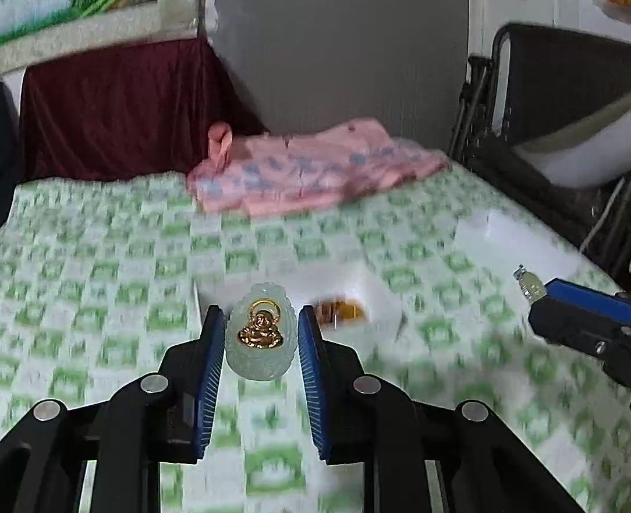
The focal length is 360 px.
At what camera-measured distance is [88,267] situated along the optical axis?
422 millimetres

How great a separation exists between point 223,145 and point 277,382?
0.521m

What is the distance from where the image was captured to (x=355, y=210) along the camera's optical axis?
58.2 cm

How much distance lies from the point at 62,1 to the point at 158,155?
501mm

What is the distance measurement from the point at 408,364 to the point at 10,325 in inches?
17.88

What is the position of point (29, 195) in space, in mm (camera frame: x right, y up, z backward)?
(-593, 119, -569)

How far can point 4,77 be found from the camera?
0.574m

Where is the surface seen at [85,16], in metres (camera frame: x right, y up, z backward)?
(-0.527, 0.567, -0.575)

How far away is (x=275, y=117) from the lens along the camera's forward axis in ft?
2.926

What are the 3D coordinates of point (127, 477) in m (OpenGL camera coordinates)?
(-0.032, -0.041, -0.049)

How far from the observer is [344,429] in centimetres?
7.4

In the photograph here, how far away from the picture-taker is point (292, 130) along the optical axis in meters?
0.923

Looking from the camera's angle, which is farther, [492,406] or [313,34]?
[313,34]

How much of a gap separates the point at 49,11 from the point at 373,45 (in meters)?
0.855

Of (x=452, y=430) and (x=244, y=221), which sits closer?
(x=452, y=430)

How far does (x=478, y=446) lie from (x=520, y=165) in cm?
82.0

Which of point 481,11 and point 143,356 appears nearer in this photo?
point 143,356

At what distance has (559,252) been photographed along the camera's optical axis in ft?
1.384

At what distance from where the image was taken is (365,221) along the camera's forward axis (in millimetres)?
556

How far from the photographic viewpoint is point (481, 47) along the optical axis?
0.857 metres

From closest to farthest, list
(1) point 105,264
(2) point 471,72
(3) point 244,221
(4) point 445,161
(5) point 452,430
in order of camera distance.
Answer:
(5) point 452,430
(1) point 105,264
(3) point 244,221
(4) point 445,161
(2) point 471,72

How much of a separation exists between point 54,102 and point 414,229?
72.7 centimetres

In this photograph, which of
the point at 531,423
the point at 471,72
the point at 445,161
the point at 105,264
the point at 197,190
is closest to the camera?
the point at 531,423
